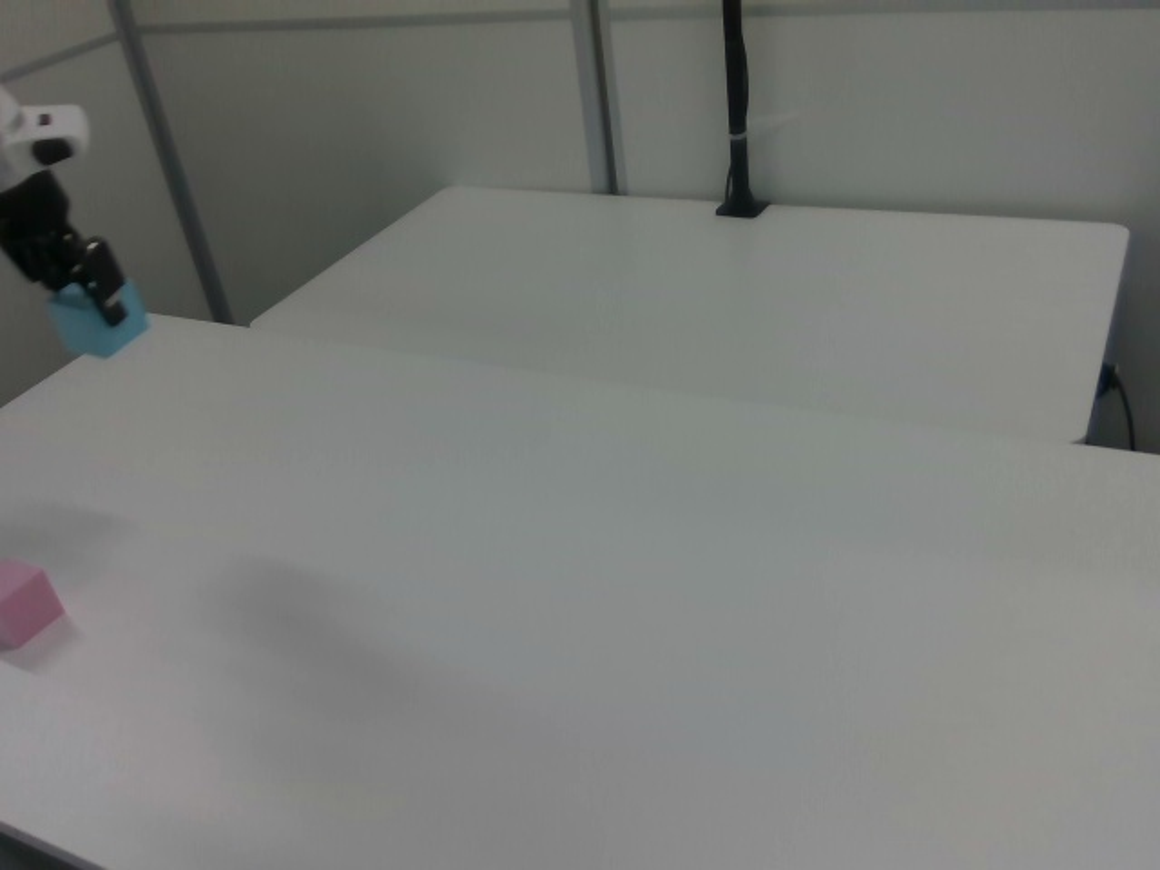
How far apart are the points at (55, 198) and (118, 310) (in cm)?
13.1
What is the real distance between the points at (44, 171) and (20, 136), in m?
0.054
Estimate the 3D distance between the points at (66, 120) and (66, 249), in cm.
12.2
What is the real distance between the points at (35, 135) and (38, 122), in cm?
2.1
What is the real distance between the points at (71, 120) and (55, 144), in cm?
3.1
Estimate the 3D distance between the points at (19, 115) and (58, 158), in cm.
4.9
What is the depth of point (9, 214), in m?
1.011
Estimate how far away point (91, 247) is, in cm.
104.6
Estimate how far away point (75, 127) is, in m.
0.996
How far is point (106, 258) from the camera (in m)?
1.062
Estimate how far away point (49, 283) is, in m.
1.118
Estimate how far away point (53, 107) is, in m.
1.020
